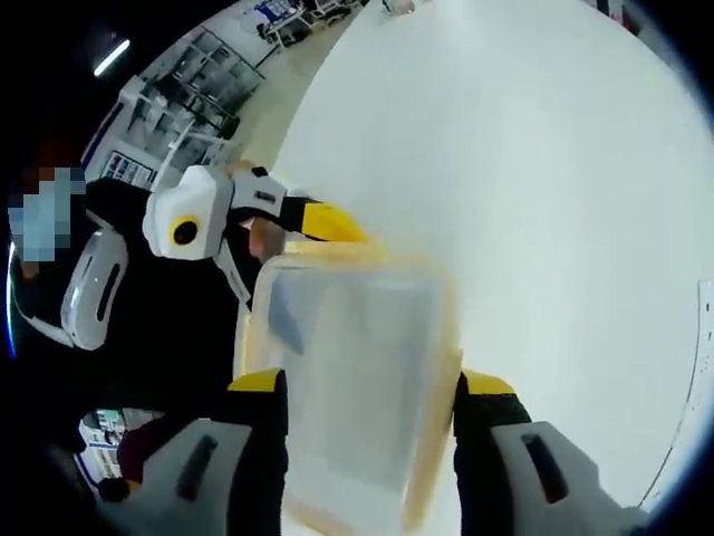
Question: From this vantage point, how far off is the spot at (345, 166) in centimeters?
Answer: roughly 25.8 cm

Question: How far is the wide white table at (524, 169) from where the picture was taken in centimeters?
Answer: roughly 16.6 cm

